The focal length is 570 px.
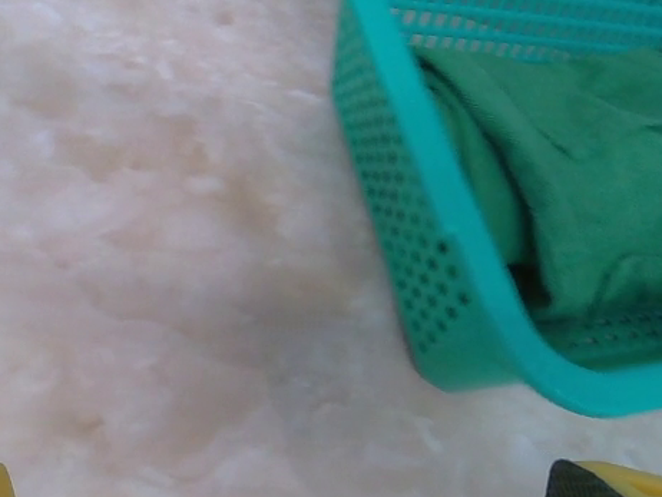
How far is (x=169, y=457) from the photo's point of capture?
8.30 inches

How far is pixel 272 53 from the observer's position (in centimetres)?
35.2

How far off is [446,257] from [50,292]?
0.531 ft

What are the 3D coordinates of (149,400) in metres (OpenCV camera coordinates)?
(-0.073, 0.061, 0.220)

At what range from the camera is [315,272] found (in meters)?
0.279

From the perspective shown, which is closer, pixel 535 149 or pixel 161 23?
pixel 535 149

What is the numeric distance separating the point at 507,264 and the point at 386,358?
0.228 ft

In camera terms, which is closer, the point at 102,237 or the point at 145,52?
the point at 102,237

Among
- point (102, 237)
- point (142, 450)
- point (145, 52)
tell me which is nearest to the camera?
point (142, 450)

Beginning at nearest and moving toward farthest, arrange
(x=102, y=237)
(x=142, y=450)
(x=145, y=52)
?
(x=142, y=450)
(x=102, y=237)
(x=145, y=52)

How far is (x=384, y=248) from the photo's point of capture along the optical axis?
0.285 meters

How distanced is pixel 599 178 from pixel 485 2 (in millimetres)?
167

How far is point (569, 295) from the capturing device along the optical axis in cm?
23.9

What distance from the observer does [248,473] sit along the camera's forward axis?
218 millimetres

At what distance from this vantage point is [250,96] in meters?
0.326

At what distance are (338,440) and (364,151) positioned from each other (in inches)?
5.63

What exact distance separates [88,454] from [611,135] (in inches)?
9.59

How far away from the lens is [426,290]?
9.36 inches

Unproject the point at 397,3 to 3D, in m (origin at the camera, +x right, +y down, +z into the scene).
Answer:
(0.037, -0.138, 0.328)

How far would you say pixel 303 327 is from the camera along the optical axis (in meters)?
0.261

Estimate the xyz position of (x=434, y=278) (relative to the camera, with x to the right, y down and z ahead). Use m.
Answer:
(0.040, 0.012, 0.225)

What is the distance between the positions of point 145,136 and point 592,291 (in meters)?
0.224
